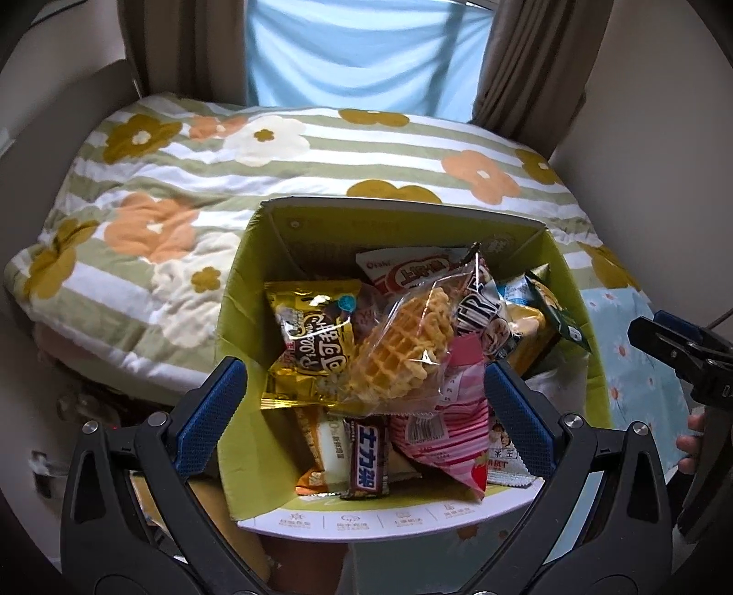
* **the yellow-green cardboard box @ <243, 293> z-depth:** 22.0 centimeters
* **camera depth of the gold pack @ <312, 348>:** 22.0 centimeters
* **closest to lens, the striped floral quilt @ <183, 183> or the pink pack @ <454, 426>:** The pink pack
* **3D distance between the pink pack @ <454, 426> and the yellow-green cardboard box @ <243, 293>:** 19.8 centimeters
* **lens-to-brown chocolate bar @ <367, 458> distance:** 19.4 centimeters
